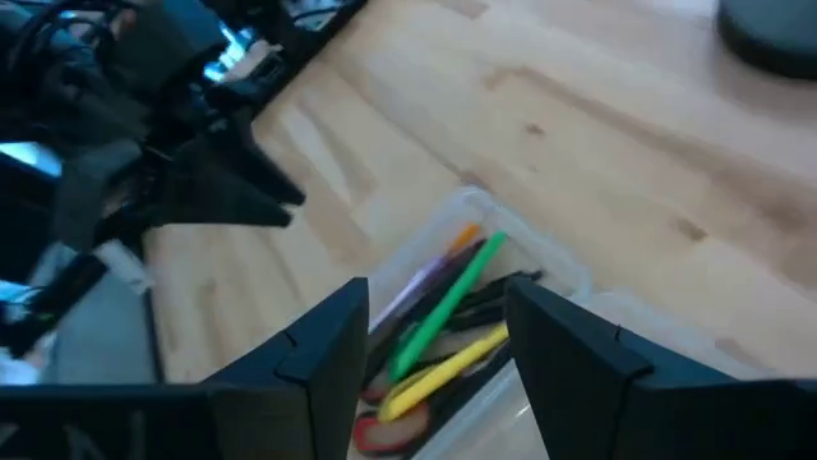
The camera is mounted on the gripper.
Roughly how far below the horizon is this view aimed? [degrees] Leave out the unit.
50
